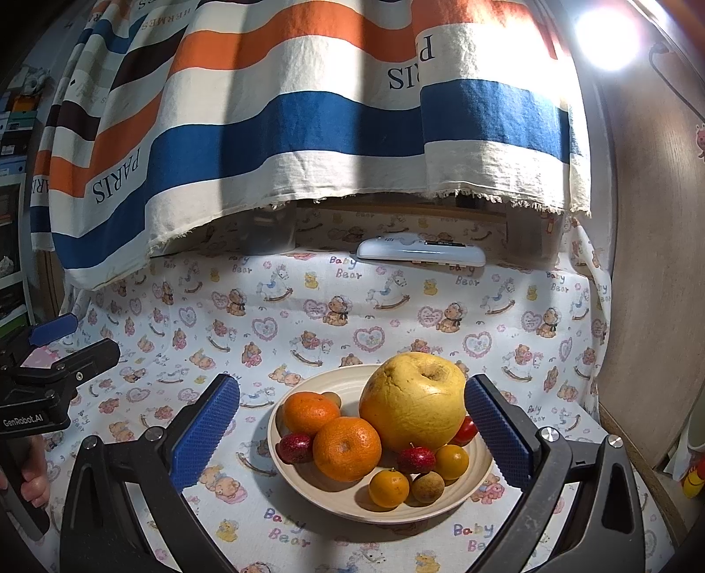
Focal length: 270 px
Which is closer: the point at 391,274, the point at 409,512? point at 409,512
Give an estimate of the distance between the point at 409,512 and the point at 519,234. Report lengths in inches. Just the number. 12.7
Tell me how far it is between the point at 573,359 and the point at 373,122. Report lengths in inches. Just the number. 15.8
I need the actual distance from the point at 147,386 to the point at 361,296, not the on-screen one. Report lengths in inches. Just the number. 11.7
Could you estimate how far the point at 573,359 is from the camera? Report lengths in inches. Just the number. 10.6
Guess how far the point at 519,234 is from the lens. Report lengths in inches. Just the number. 11.5
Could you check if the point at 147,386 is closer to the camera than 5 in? No
